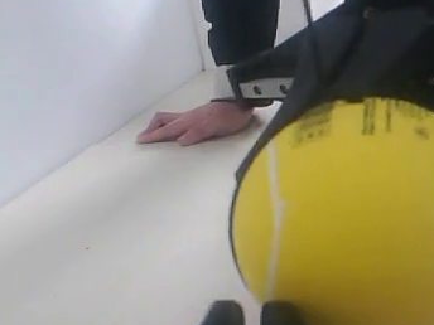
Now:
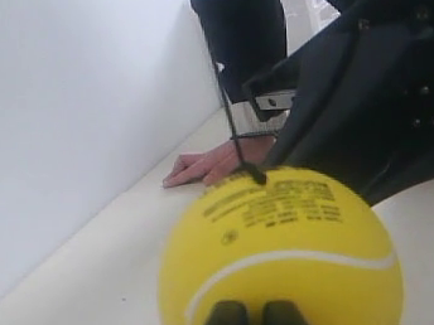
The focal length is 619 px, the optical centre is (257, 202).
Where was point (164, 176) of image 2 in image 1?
[138, 132]
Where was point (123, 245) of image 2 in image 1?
[91, 195]
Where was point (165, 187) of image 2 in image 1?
[139, 142]
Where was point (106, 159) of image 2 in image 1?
[81, 107]
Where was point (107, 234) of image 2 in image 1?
[76, 184]
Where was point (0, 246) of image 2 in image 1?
out of view
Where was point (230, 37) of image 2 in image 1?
out of view
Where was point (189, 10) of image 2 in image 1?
out of view
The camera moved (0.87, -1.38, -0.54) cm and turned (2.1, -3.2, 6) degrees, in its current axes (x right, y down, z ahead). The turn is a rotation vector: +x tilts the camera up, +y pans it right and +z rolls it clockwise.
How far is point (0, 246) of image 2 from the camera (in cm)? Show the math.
Same point in image 1: out of view, so can't triangulate
Depth by eye ≈ 68.9 cm
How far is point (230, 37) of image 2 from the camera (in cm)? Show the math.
Same point in image 1: out of view, so can't triangulate
Depth by eye ≈ 80.1 cm
